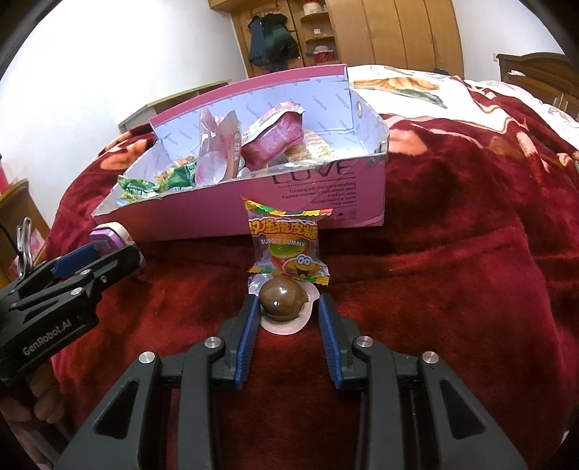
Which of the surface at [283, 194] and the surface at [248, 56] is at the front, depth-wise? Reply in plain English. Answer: The surface at [283, 194] is closest.
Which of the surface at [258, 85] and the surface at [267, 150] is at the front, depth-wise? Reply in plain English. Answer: The surface at [267, 150] is closest.
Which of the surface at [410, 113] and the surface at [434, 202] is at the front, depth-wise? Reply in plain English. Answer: The surface at [434, 202] is closest.
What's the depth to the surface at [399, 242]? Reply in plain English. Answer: 0.128 m, roughly.
